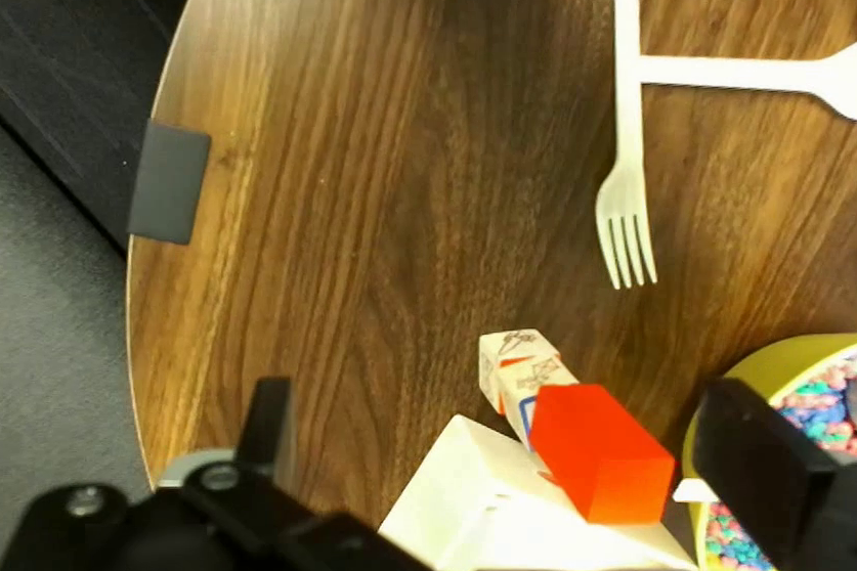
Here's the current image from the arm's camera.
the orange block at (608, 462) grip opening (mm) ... 38
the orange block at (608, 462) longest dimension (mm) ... 67
